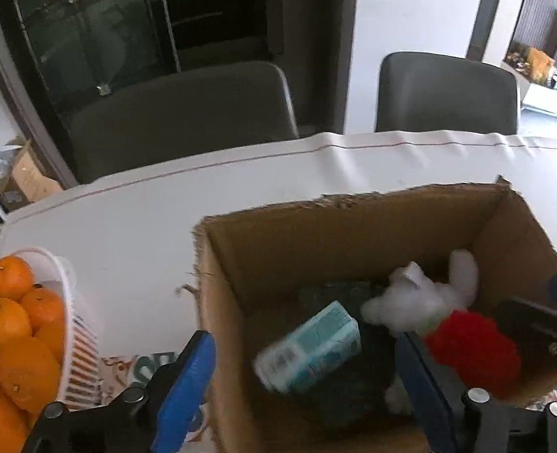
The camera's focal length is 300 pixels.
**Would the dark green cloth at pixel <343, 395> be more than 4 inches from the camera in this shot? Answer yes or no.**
Yes

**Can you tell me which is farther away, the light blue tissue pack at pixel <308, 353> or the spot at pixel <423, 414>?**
The light blue tissue pack at pixel <308, 353>

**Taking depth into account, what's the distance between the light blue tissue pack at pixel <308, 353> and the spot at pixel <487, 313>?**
7.3 inches

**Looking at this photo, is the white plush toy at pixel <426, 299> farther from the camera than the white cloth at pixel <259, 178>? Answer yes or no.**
No

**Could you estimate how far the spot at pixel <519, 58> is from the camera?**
63.9 inches

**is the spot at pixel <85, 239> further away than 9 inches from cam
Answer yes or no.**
Yes

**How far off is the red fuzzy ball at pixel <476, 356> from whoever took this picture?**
5.6 inches

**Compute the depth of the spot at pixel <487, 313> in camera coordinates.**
9.0 inches

